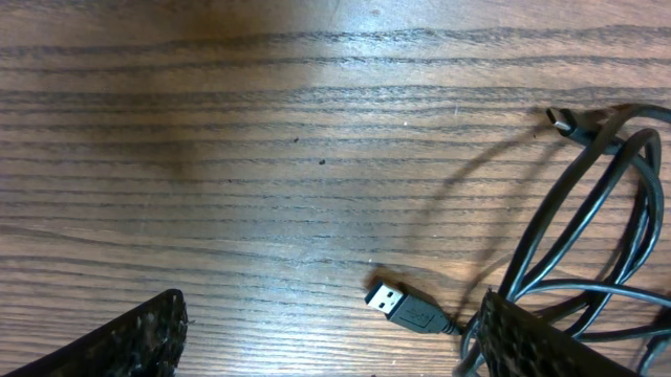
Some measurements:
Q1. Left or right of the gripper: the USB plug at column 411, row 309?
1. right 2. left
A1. 1

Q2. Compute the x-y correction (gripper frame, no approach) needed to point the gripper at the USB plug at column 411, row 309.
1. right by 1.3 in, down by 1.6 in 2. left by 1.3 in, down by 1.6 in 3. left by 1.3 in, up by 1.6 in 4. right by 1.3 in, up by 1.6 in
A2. 1

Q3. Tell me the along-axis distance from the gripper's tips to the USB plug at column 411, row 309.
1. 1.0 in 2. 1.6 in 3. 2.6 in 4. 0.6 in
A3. 2

